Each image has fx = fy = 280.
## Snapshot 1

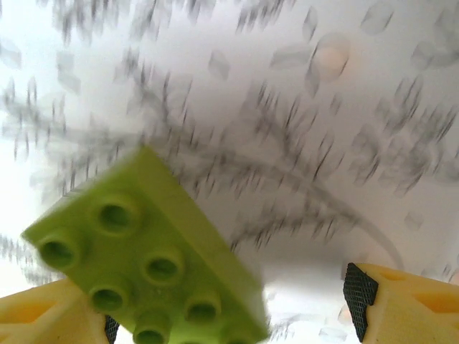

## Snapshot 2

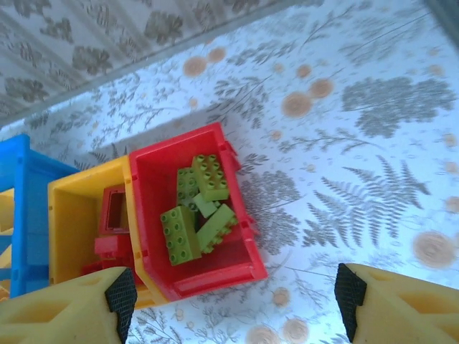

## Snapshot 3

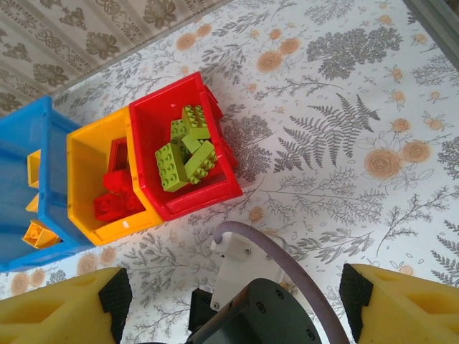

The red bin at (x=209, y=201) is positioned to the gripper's left.
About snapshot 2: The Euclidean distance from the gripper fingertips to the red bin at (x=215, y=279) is 23.7 centimeters.
